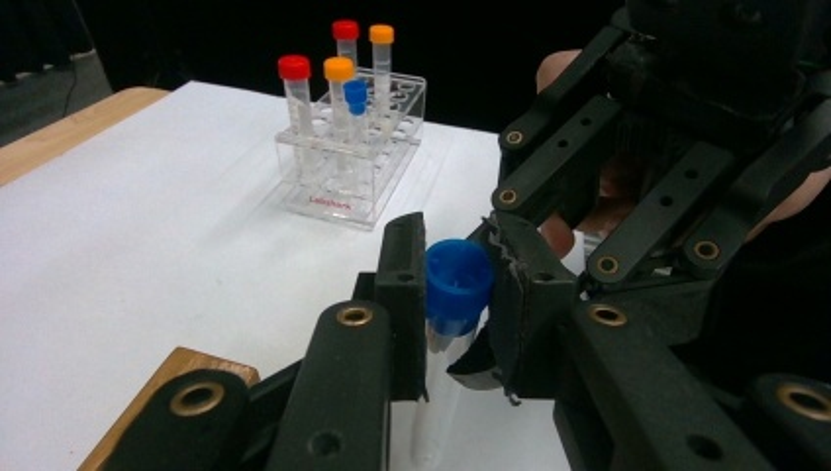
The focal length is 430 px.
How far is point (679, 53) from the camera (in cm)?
12.4
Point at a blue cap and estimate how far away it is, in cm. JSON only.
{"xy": [459, 269], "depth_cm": 9.7}
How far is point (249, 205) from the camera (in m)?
0.373
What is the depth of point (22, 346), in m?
0.256
